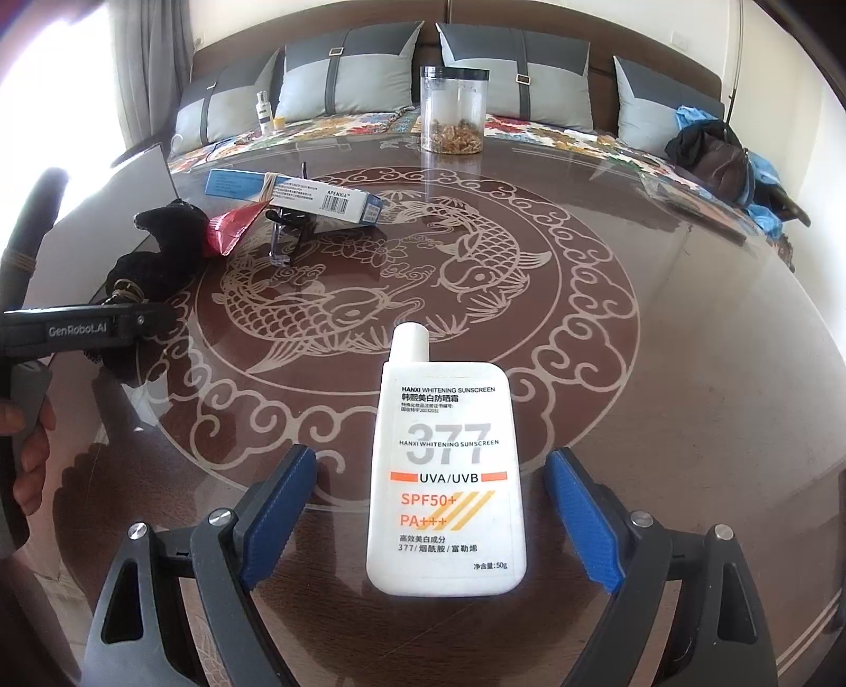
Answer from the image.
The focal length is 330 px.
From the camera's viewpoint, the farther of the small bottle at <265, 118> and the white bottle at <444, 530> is the small bottle.
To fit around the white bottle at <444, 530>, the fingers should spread 4.7 centimeters.
